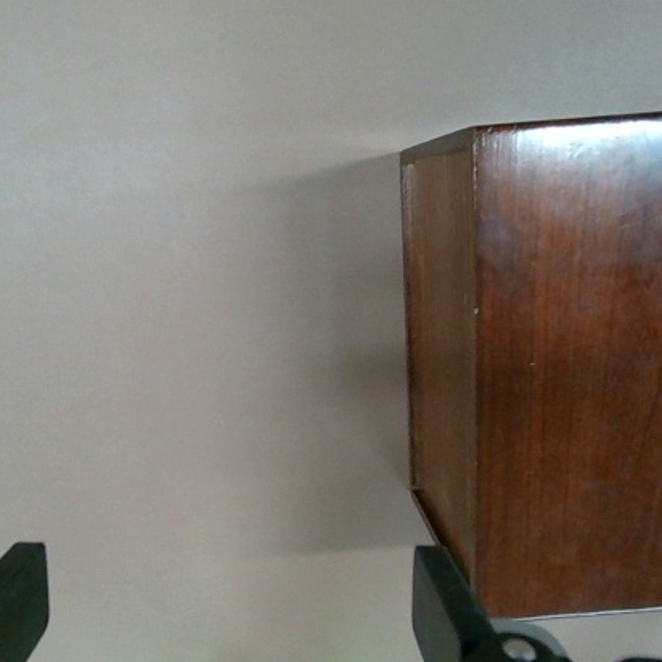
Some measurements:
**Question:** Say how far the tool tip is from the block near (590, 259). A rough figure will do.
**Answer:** 0.33 m

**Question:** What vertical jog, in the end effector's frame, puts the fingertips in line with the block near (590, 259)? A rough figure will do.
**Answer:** 0.09 m up

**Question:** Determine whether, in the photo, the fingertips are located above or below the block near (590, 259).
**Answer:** below

